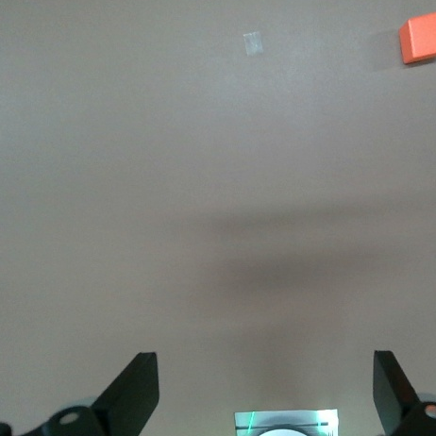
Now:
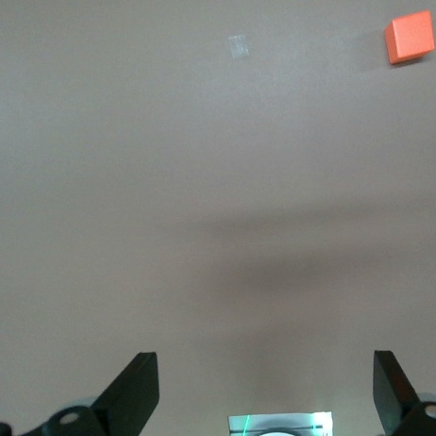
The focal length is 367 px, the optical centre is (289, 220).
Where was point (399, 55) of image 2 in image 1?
[414, 55]
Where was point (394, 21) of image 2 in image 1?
[410, 21]
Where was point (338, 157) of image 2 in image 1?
[350, 155]
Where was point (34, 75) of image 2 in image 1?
[48, 69]
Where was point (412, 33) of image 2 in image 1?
[428, 33]
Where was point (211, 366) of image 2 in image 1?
[219, 362]
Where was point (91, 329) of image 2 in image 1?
[99, 324]
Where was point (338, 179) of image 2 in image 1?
[349, 178]
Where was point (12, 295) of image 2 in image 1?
[21, 289]
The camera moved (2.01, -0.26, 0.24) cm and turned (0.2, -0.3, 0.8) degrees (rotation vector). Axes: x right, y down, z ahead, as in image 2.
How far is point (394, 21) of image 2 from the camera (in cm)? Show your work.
In image 1: (410, 21)
Lens distortion: small
Without the rotation = (410, 21) rotated by (-0.2, 0.3, -0.8) degrees = (409, 21)
Disparity in x = 409 - 394 = 15 px
Pixels from centre = 409 - 289 = 120 px
Depth = (focal length · move right - pixels from centre · move ahead) / disparity = (367 · 2.01 - 120 · 0.24) / 15 = (737.67 - 28.8) / 15 = 708.87 / 15 = 47.3 cm
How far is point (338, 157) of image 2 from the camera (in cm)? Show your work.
In image 1: (350, 155)
Lens distortion: small
Without the rotation = (350, 155) rotated by (-0.2, 0.3, -0.8) degrees = (351, 155)
Disparity in x = 351 - 338 = 13 px
Pixels from centre = 351 - 289 = 62 px
Depth = (focal length · move right - pixels from centre · move ahead) / disparity = (367 · 2.01 - 62 · 0.24) / 13 = (737.67 - 14.88) / 13 = 722.79 / 13 = 55.6 cm
